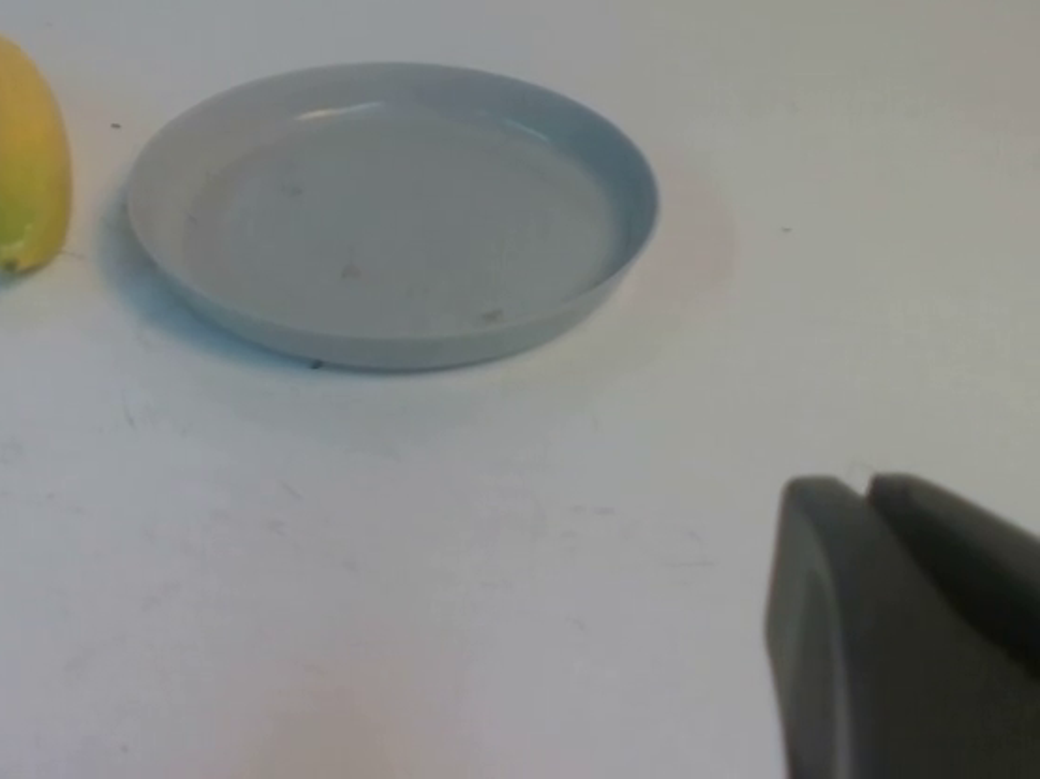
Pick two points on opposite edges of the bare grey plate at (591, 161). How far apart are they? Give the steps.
Physical size ~ 18.8 cm
Opposite edges: (128, 218), (654, 218)
Apparent size = 654 - 128 = 526 px
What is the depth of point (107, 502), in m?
0.316
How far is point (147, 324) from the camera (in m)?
0.379
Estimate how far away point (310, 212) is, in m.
0.429
